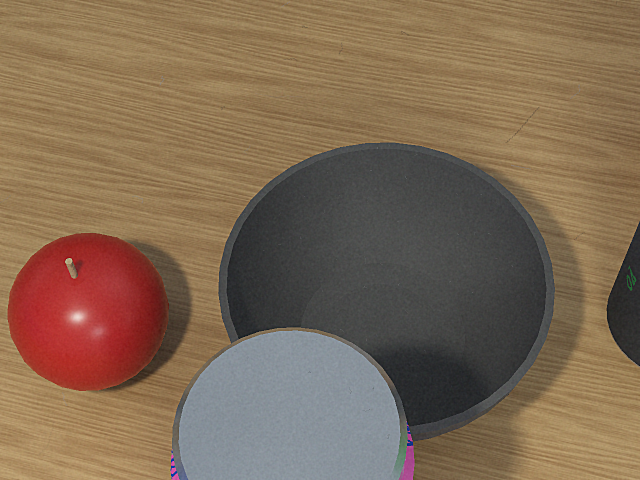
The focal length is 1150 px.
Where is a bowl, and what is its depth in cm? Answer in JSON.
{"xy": [398, 273], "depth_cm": 46.5}
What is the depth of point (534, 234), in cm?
42.1
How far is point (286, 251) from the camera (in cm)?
45.3
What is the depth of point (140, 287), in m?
0.42
